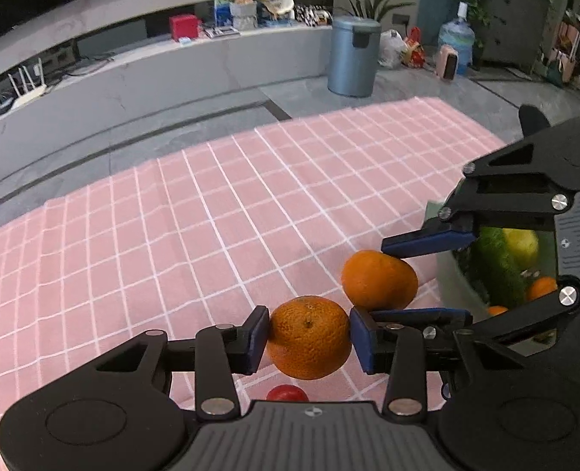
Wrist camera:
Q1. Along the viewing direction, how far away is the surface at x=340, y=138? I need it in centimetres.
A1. Roughly 46.2 centimetres

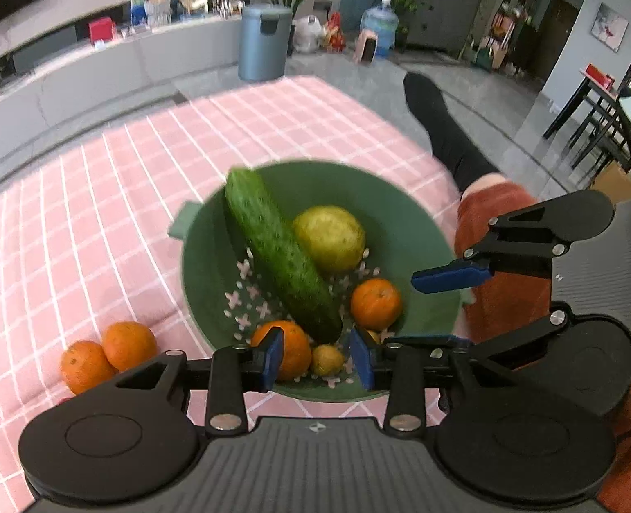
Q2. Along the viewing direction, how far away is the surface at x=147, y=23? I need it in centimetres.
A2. Roughly 104.6 centimetres

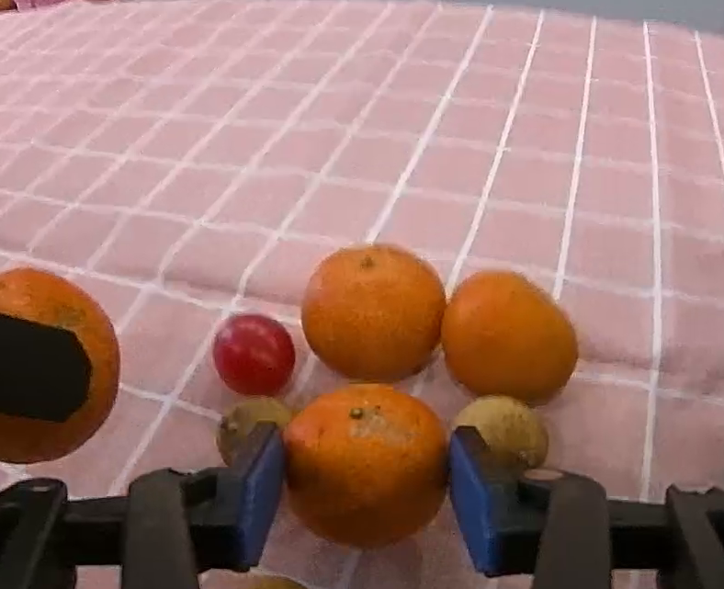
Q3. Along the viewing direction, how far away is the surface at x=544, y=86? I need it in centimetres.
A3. Roughly 37.8 centimetres

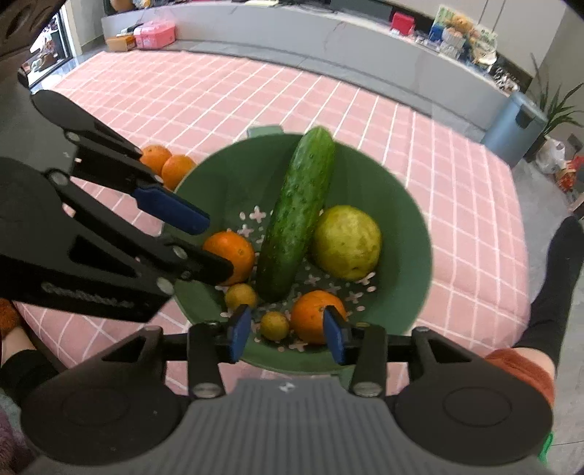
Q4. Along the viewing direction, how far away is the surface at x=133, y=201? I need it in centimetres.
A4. Roughly 27.6 centimetres

